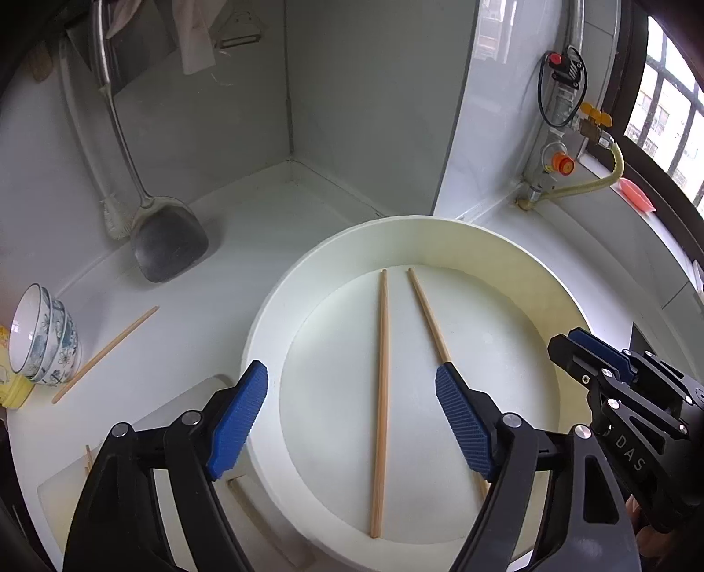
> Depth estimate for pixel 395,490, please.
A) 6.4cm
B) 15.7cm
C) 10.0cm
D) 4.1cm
B)
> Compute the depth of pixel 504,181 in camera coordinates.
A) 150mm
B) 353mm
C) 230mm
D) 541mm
B)
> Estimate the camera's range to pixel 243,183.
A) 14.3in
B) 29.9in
A)
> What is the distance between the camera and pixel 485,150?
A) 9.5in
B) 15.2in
A)
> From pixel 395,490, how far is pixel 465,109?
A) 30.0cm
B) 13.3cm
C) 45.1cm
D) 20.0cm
A)
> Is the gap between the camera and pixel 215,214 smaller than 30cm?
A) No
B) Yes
A)
